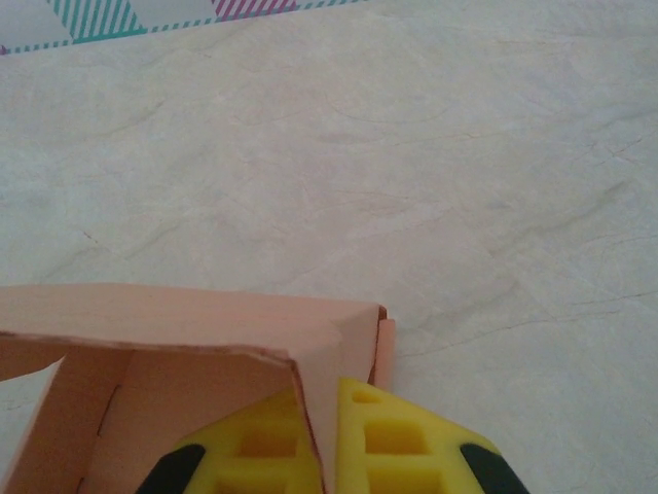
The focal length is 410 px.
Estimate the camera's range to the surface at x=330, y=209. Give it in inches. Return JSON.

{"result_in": 10.3}

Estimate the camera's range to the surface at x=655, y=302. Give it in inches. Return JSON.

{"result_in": 7.9}

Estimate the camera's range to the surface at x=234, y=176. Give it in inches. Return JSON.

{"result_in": 11.5}

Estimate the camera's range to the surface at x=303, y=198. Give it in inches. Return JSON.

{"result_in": 10.7}

